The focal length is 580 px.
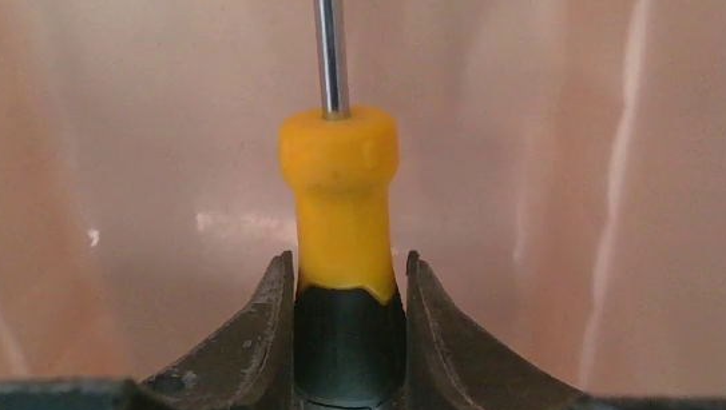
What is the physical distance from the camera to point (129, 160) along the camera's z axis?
183 mm

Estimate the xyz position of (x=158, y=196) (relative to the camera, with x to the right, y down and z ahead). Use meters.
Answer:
(-0.067, -0.003, 0.188)

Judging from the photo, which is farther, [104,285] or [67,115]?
[104,285]

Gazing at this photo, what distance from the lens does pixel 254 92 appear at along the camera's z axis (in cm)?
17.2

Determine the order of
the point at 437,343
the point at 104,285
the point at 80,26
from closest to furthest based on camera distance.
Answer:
the point at 437,343
the point at 80,26
the point at 104,285

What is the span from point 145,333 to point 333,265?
130 mm

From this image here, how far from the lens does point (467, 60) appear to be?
0.166 meters

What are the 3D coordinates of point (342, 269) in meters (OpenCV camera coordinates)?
(-0.004, 0.013, 0.121)

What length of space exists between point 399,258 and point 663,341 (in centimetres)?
10.5

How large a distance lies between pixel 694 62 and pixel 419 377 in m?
0.141

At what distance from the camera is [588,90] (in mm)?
174

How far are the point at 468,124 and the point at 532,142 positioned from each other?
0.021m

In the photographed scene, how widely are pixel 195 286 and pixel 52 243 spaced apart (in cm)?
4.9

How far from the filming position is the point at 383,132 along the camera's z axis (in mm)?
118

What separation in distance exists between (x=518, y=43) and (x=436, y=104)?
0.095 ft

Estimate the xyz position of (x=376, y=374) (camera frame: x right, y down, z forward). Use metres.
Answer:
(0.003, 0.037, 0.125)

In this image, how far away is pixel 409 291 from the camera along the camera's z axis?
12.1cm

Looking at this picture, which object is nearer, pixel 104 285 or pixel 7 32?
pixel 7 32

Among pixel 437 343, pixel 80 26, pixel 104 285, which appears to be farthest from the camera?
pixel 104 285

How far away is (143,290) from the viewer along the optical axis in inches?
8.19

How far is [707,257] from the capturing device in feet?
0.651

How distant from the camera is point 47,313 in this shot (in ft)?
0.642

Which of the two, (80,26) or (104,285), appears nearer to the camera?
(80,26)
